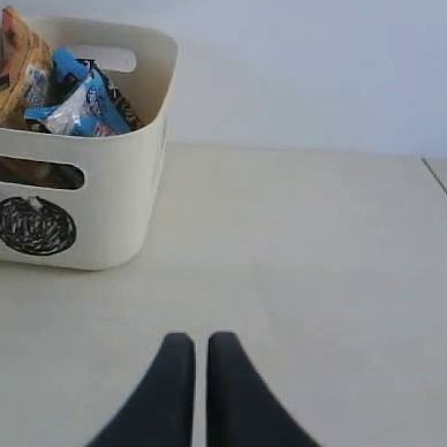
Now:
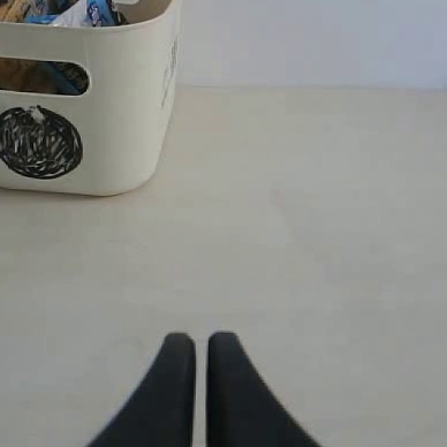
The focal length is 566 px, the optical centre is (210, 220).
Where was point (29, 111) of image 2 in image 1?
[28, 200]
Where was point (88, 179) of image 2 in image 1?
[80, 256]
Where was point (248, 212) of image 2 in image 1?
[228, 290]
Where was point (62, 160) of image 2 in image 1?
[57, 241]
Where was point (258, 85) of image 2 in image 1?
[245, 145]
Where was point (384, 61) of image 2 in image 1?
[363, 128]
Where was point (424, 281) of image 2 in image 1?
[385, 370]
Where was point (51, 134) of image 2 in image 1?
[47, 219]
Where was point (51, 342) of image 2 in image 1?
[42, 431]
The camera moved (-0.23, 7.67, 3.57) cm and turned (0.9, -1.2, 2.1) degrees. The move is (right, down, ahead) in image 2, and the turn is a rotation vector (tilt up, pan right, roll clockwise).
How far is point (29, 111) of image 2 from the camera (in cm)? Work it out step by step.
Match in image 1: (28, 200)
Lens distortion: small
Without the rotation = (28, 200) rotated by (-0.9, 1.2, -2.1) degrees = (41, 215)
Parallax in y = 215 - 111 = 104 px
Pixels from centre = 215 - 220 = -5 px
Depth = (focal length * move down - pixels from centre * move ahead) / parallax = (566 * 7.67 - (-5) * 3.57) / 104 = (4341.22 - (-17.85)) / 104 = 4359.07 / 104 = 41.9 cm
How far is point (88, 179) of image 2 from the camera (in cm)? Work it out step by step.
Match in image 1: (80, 256)
Lens distortion: small
Without the rotation = (80, 256) rotated by (-0.9, 1.2, -2.1) degrees = (94, 269)
Parallax in y = 269 - 179 = 90 px
Pixels from centre = 269 - 220 = 49 px
Depth = (focal length * move down - pixels from centre * move ahead) / parallax = (566 * 7.67 - 49 * 3.57) / 90 = (4341.22 - 174.93) / 90 = 4166.29 / 90 = 46.3 cm
